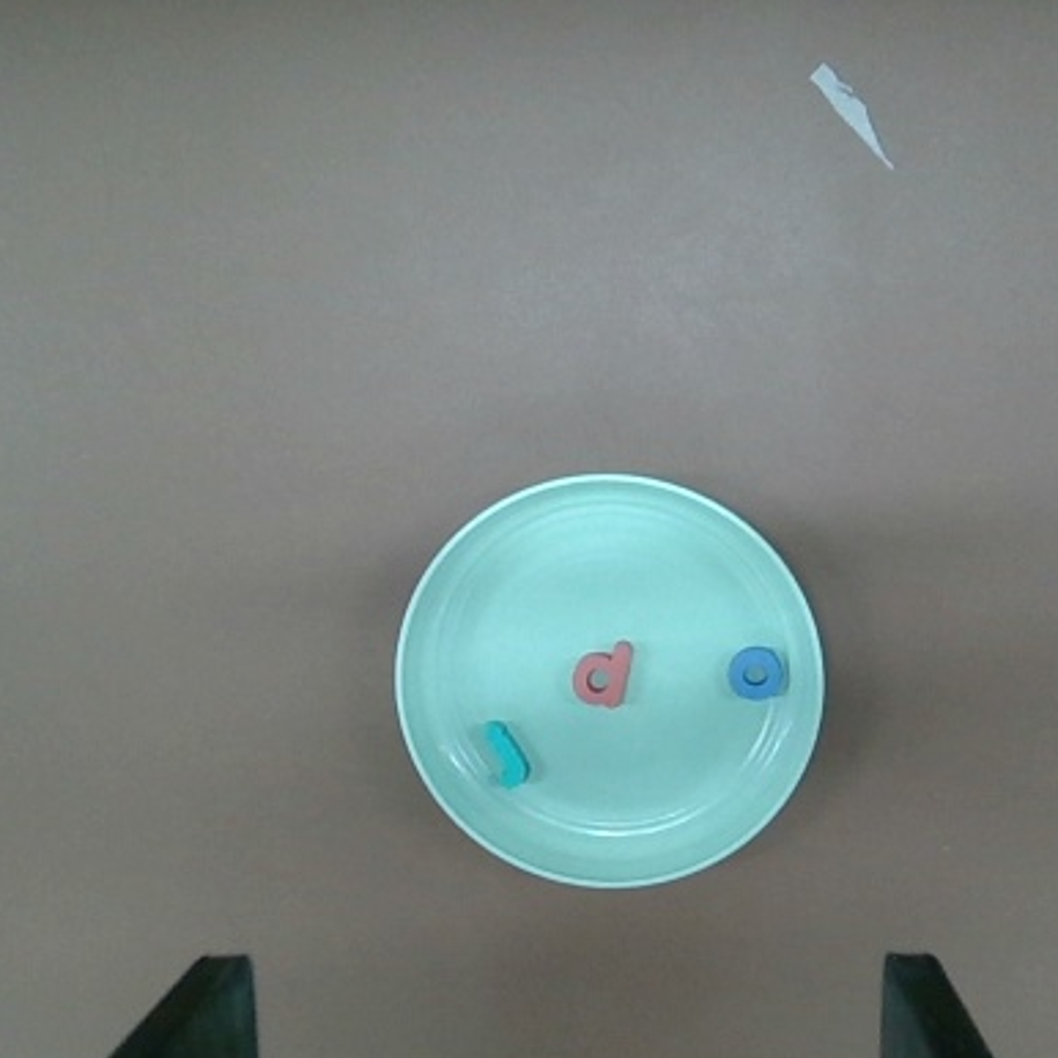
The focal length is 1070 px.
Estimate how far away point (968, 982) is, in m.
0.53
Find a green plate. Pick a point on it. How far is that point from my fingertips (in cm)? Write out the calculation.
Where the fingertips would meet: pixel (572, 978), depth ≈ 16.4 cm
Green plate: pixel (640, 790), depth ≈ 51.5 cm
Forward = object depth − fingertip depth = 51.5 − 16.4 = 35.1 cm
Right of the fingertips ≈ 1.1 cm
Down from the fingertips ≈ 4.1 cm
Total distance = √(forward² + right² + down²) = √(35.1² + 1.1² + 4.1²) = 35.4 cm
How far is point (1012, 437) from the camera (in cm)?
48.9
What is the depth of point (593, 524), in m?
0.50
